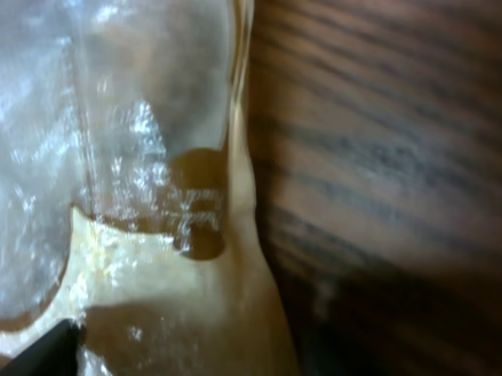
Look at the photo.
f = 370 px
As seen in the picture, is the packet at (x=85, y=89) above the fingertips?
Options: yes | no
yes
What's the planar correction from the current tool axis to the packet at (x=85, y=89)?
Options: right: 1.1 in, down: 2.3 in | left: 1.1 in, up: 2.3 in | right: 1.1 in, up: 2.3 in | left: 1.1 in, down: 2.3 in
left: 1.1 in, up: 2.3 in
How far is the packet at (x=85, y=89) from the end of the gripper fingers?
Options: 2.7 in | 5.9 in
2.7 in
